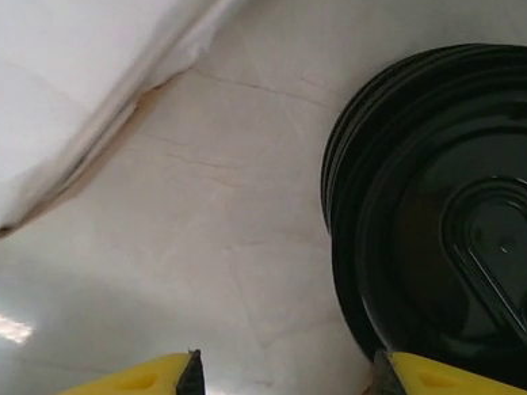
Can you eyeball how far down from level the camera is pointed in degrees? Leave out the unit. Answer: 79
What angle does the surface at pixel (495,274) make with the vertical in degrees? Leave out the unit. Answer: 76
